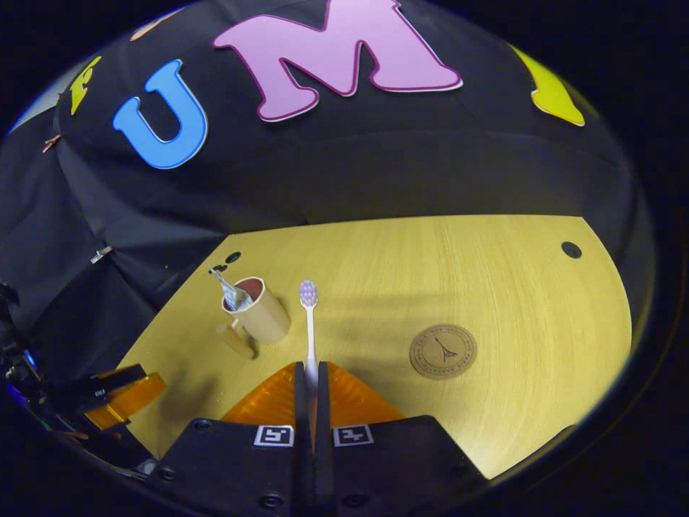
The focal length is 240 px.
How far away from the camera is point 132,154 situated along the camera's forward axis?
389mm

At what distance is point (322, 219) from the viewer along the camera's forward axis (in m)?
0.581

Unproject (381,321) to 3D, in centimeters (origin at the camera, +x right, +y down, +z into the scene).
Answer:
(5.7, 10.3, 32.6)

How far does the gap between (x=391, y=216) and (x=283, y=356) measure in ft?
1.351

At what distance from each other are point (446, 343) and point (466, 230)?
0.283m

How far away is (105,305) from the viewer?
569 millimetres

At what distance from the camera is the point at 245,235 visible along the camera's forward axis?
692 millimetres

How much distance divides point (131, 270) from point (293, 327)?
2.920 feet

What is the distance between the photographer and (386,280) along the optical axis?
1.280ft

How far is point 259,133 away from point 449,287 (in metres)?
0.475

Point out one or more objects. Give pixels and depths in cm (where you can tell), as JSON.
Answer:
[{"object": "toothbrush", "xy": [310, 327]}, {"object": "coaster", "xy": [443, 350], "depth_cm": 26.0}]

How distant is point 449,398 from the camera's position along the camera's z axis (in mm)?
203

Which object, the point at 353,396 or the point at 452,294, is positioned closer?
the point at 353,396

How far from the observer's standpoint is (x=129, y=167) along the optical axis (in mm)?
431

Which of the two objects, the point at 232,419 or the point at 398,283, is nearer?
the point at 232,419

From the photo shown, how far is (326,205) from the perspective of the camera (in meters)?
0.541

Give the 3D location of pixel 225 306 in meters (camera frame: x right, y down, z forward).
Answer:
(-0.164, 0.077, 0.286)

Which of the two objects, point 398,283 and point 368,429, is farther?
point 398,283
